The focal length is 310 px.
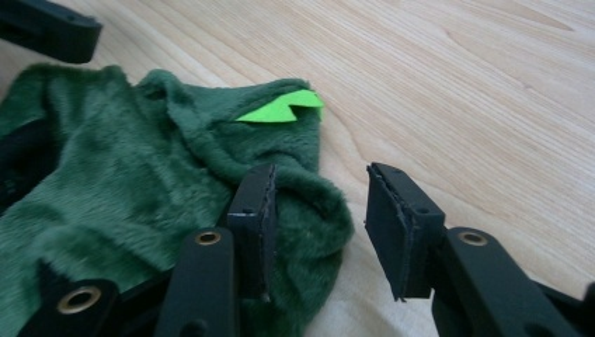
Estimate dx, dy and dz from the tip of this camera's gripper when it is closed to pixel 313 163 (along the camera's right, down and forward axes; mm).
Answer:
(-2, -8, 8)

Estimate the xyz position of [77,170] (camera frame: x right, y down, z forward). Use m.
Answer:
(-0.073, 0.001, 0.101)

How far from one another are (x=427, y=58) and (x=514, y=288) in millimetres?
157

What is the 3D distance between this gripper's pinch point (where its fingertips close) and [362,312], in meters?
0.050

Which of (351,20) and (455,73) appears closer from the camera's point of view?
(455,73)

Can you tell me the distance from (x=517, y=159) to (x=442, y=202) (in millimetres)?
46

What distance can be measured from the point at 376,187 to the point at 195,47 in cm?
15.8

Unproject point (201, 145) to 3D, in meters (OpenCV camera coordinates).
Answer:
(-0.036, -0.008, 0.114)

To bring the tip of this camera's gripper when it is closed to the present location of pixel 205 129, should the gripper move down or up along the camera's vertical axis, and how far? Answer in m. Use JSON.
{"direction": "up", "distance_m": 0.021}

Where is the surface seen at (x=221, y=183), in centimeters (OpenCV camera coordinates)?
(-2.7, 0.5, 11.0)

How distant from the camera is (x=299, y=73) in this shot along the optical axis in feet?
0.582

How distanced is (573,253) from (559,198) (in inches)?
0.96

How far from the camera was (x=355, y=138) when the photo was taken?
15.3cm

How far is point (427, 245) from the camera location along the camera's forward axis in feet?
0.237

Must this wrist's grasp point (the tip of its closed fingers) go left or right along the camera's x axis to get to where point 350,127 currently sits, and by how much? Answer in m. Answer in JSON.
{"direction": "right", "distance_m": 0.018}

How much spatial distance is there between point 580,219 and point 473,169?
0.045m

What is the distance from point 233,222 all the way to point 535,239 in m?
0.125

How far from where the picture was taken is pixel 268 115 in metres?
0.117

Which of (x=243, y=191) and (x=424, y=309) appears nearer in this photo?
(x=243, y=191)

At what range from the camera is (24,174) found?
11.3 centimetres

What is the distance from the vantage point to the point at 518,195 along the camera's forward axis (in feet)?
0.438

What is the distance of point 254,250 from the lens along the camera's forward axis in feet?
0.231

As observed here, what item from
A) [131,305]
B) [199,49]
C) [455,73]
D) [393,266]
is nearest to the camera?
[131,305]

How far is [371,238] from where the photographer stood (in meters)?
0.097

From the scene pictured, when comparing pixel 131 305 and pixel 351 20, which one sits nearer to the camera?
pixel 131 305

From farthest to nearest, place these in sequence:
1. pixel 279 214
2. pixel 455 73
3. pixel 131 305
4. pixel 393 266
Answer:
pixel 455 73
pixel 279 214
pixel 393 266
pixel 131 305

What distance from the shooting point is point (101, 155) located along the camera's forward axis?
107 mm
